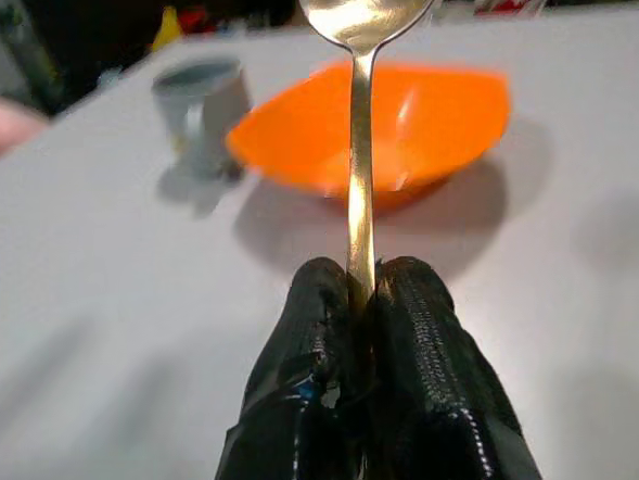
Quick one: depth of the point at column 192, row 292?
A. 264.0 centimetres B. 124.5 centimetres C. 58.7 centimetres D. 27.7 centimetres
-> D.
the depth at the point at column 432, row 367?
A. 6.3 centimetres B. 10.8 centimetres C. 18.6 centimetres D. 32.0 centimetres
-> A.
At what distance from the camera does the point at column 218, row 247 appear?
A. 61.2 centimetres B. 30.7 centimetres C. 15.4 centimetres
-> B.
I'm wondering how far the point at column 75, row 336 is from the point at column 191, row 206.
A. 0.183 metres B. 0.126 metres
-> B.
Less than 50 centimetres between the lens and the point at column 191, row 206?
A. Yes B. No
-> A.
